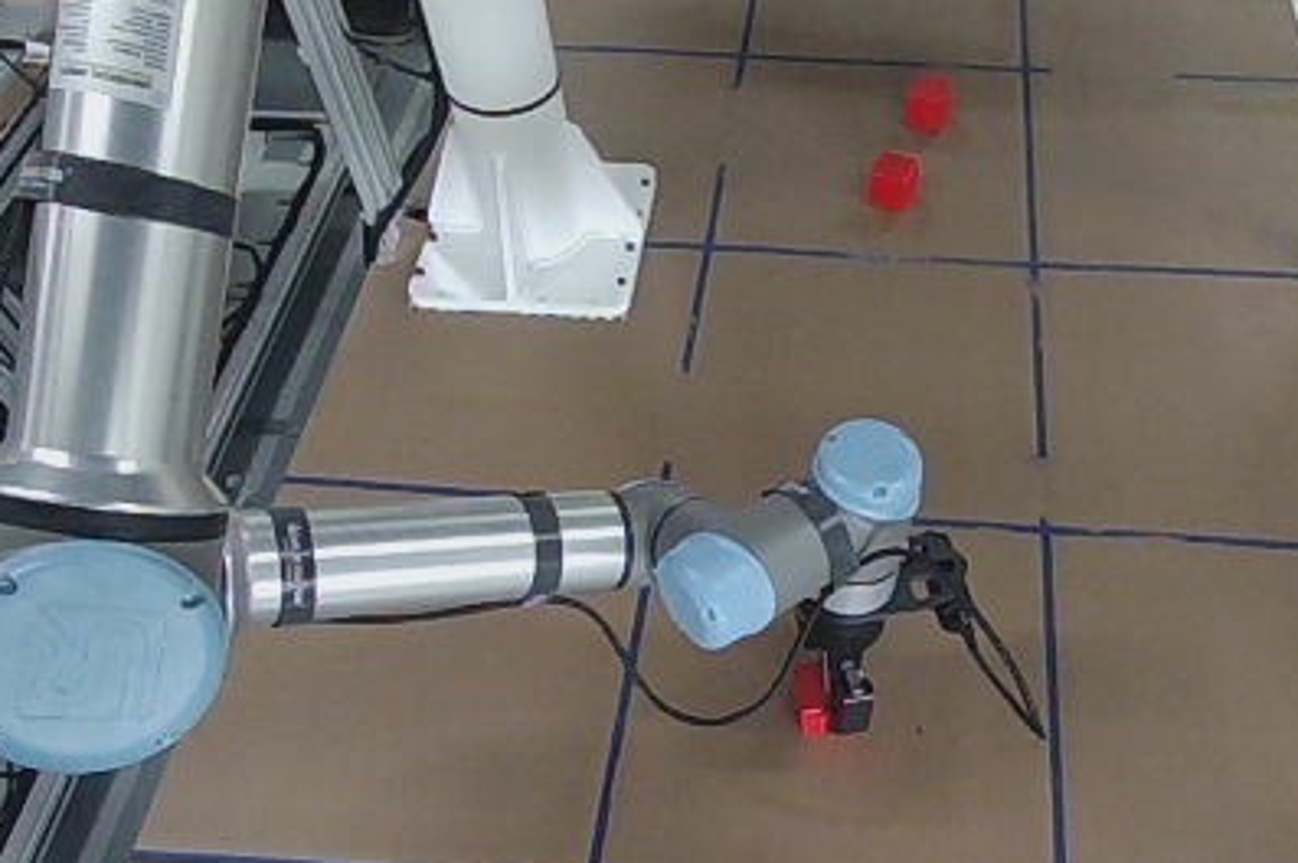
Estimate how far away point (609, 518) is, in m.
0.87
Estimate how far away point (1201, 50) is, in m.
1.72
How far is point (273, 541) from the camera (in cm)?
74.3
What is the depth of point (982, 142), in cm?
160.2
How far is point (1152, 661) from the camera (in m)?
1.15
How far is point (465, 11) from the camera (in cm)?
118.5
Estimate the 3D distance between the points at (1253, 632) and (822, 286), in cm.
63.7
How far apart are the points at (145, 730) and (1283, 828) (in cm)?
88.5
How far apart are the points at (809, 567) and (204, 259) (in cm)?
40.0
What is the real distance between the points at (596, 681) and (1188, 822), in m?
0.55
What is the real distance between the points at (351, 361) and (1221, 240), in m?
1.05
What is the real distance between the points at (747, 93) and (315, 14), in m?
0.60
